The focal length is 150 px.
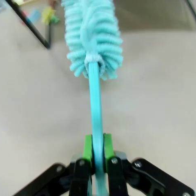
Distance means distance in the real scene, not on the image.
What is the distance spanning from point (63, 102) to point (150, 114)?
0.584 ft

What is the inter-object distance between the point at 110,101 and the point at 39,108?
149 mm

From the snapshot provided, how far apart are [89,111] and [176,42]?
0.262 metres

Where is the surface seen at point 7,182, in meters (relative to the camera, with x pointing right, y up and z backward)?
(-0.224, -0.211, -0.278)

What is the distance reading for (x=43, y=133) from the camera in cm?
29.0

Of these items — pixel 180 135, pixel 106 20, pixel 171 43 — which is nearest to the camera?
pixel 106 20

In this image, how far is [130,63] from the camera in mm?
301

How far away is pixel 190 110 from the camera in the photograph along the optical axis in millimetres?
282

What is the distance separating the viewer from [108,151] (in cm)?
11.8

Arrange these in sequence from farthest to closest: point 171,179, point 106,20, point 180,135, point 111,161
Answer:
point 180,135 → point 106,20 → point 111,161 → point 171,179

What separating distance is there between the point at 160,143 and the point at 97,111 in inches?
8.40

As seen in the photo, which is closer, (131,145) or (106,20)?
(106,20)

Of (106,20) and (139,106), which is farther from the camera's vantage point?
(139,106)

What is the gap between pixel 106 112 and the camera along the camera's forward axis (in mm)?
290

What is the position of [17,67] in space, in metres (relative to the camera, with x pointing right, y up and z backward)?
(-0.190, 0.074, -0.313)

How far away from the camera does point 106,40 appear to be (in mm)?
136

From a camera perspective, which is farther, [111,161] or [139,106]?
[139,106]

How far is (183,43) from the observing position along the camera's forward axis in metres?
0.302

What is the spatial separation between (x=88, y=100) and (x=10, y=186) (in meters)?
0.293

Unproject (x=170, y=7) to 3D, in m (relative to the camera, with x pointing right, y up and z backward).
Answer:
(0.203, 0.248, -0.318)

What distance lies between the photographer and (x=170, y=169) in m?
0.270

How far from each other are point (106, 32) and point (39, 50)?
23.4cm

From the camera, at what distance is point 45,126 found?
292mm
